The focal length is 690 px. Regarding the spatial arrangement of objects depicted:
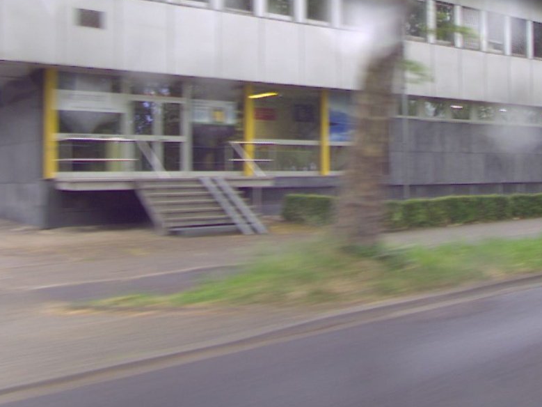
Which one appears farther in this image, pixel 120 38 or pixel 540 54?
pixel 540 54

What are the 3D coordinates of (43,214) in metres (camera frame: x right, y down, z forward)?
(-5.62, 0.25, 17.16)

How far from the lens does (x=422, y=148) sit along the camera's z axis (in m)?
24.9

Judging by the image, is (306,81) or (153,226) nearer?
(153,226)

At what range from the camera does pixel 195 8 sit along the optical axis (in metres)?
18.8

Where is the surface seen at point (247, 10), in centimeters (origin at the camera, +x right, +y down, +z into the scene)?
(-69, -541, 1990)

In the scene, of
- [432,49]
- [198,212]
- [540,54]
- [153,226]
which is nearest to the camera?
[198,212]

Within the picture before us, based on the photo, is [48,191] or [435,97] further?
[435,97]

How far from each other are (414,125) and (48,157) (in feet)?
42.8

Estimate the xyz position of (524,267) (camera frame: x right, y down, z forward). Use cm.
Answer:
(339, 81, 926)

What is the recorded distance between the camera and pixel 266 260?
28.0ft

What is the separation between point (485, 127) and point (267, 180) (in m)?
11.5

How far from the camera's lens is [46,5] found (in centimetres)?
1650

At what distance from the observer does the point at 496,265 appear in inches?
359

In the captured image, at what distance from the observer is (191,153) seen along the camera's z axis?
66.8 feet

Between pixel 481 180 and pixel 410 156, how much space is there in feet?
13.3

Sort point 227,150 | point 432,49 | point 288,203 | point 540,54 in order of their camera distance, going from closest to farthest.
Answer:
point 288,203
point 227,150
point 432,49
point 540,54

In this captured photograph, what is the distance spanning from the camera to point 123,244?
1370 centimetres

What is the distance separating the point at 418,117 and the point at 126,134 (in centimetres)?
1112

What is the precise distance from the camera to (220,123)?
20.4m

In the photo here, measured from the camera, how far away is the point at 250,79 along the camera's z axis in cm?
2044

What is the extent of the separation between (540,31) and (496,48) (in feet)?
13.1

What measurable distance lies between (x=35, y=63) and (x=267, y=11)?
7.00 meters
